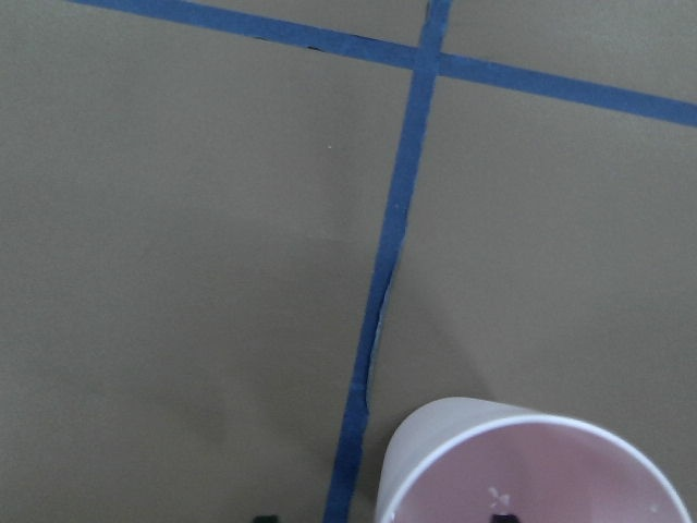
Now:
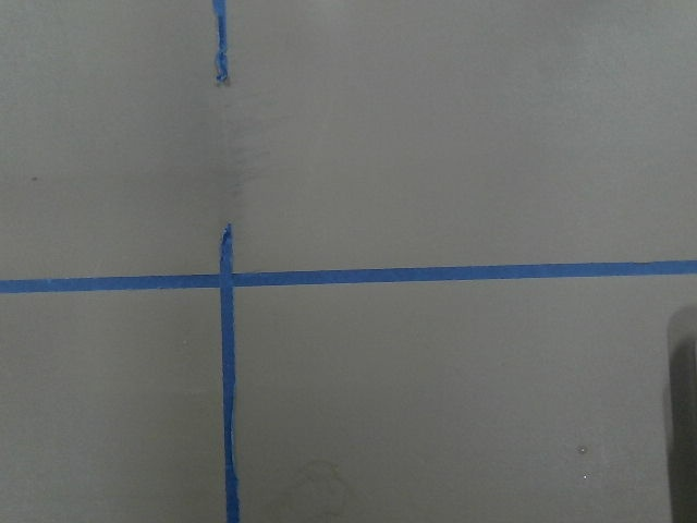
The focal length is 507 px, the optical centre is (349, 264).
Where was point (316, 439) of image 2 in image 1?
[527, 372]
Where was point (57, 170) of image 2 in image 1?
out of view
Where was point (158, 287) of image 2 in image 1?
[306, 44]
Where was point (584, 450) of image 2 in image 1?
out of view
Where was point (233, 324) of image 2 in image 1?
[423, 136]
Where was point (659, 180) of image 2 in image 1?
out of view
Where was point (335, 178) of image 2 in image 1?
out of view
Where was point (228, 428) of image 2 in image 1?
[372, 316]
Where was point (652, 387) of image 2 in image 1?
out of view
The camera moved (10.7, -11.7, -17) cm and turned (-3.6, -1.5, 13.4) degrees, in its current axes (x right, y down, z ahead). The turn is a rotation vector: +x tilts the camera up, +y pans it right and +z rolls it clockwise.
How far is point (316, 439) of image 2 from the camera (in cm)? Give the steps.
Same point in image 1: (527, 372)
Lens distortion: small
Without the rotation = (527, 372) rotated by (3.6, 1.5, -13.4) degrees = (557, 295)
Disparity in x = 557 - 316 = 241 px
Pixels from centre = 557 - 349 = 208 px
Depth = (focal length * move right - pixels from centre * move ahead) / disparity = (507 * 10.7 - 208 * (-17)) / 241 = (5424.9 - (-3536)) / 241 = 8960.9 / 241 = 37.2 cm
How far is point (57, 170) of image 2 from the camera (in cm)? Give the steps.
Same point in image 1: out of view, so can't triangulate
Depth by eye ≈ 38.1 cm
